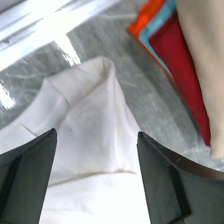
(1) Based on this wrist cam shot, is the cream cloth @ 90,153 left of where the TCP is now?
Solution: Yes
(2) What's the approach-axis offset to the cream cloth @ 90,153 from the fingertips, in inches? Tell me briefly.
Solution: The cream cloth @ 90,153: 1.4 inches.
